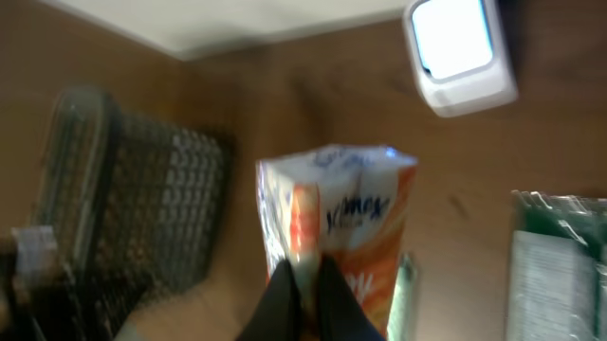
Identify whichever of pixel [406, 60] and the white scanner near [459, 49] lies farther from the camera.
Pixel [406, 60].

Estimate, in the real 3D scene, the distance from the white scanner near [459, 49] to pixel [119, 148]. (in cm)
47.5 cm.

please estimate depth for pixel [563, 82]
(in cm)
32.6 cm.

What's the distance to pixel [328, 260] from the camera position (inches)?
3.4 in.

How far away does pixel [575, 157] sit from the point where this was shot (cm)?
31.3 cm.

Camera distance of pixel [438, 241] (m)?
0.390 m.

